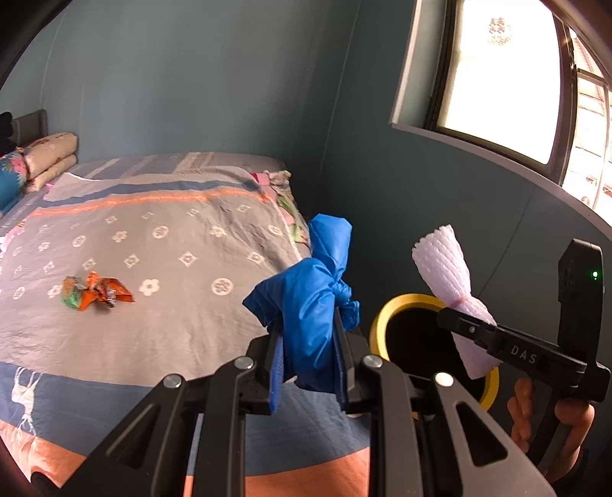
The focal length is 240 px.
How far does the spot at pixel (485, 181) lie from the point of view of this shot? 42.7 cm.
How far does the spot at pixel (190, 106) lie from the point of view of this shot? 123.6 cm.
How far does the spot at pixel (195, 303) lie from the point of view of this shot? 40.5 cm.
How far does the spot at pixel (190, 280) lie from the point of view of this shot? 44.7 cm.
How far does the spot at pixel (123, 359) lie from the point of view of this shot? 26.5 cm.
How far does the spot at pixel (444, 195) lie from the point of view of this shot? 57.8 cm.
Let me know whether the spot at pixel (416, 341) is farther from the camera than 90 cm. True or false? False.
